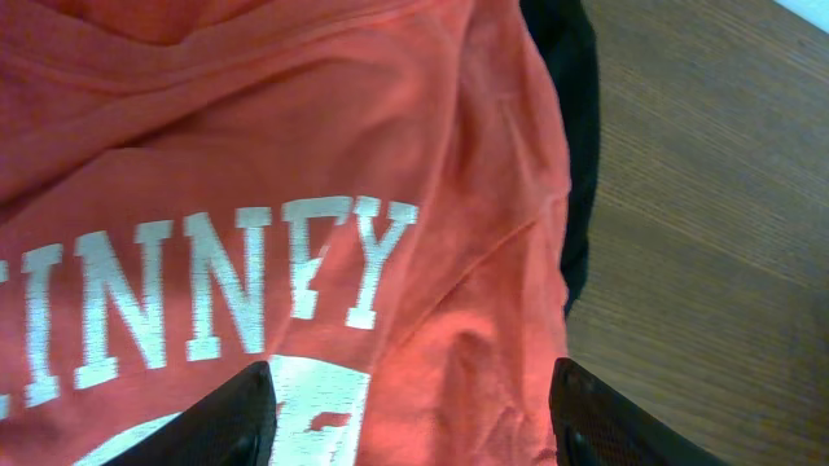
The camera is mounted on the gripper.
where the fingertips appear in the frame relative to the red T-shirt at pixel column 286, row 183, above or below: below
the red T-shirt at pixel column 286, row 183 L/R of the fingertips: left
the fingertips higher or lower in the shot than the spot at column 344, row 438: higher
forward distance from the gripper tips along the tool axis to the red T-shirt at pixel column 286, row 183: 4.8cm
